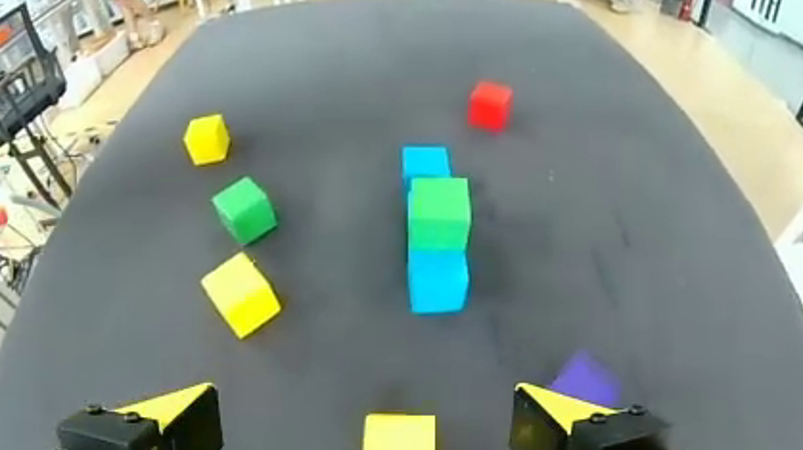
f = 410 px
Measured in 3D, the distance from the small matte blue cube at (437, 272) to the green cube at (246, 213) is 5.1 inches.
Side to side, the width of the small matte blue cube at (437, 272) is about 1.2 inches.
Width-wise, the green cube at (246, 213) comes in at 1.3 inches.
